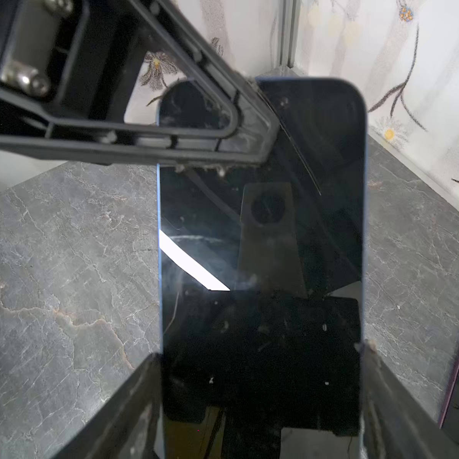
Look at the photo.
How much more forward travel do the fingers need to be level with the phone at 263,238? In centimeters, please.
It's 2.1 cm.

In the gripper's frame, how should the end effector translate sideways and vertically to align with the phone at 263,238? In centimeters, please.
Move the gripper 0.3 cm right and 3.9 cm up.

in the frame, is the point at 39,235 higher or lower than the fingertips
In the frame, the point at 39,235 appears higher than the fingertips.

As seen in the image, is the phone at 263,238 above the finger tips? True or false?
True.

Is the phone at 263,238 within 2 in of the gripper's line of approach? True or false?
True.

